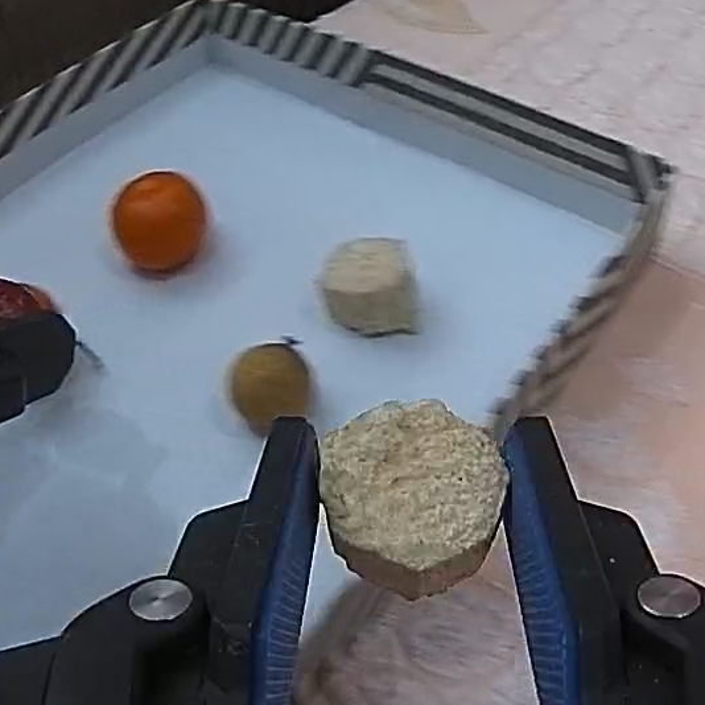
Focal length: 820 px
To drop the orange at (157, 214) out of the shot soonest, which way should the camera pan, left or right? right
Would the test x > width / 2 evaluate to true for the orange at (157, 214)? no
